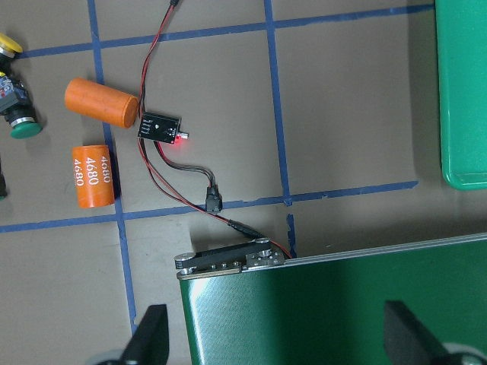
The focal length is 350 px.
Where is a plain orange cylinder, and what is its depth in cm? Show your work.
Pixel: (95, 100)
Endpoints: (96, 118), (106, 87)
Apparent span = √((106 − 96)² + (118 − 87)²) = 33 px
Real span ≈ 4.2 cm
Depth = focal length × real span ÷ apparent span = 350 × 4.2 ÷ 33 = 44.5 cm
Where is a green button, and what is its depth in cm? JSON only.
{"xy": [23, 131], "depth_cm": 46.5}
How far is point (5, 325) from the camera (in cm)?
51.5
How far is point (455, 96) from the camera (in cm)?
48.8
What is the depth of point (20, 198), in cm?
50.1
